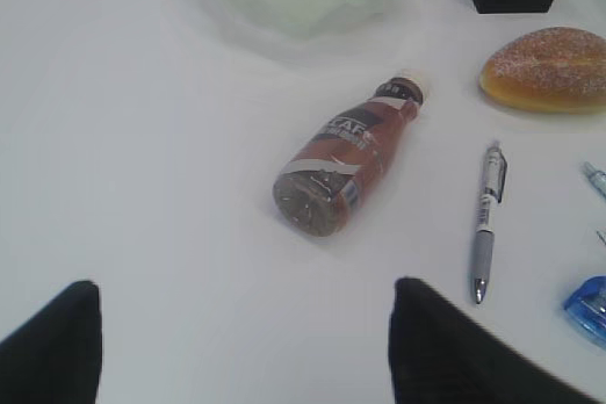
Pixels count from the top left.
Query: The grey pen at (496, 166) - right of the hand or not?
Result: Yes
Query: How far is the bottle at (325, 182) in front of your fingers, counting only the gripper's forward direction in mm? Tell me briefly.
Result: The bottle at (325, 182): 244 mm.
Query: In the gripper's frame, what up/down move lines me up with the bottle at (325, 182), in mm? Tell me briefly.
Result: It's 69 mm down.
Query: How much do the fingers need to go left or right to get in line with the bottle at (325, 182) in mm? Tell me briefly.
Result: About 55 mm right, I think.
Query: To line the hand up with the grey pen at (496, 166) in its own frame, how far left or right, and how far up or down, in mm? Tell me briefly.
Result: Move 196 mm right and 84 mm down.
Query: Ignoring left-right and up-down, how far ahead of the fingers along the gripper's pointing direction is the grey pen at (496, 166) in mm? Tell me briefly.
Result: 314 mm ahead.
